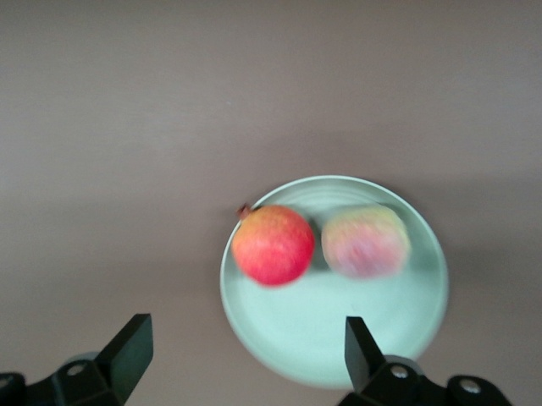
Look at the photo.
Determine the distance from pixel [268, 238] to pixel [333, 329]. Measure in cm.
approximately 15.0cm
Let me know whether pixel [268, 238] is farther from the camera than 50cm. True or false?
false
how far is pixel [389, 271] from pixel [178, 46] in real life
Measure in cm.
approximately 30.9cm
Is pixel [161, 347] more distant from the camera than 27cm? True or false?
true
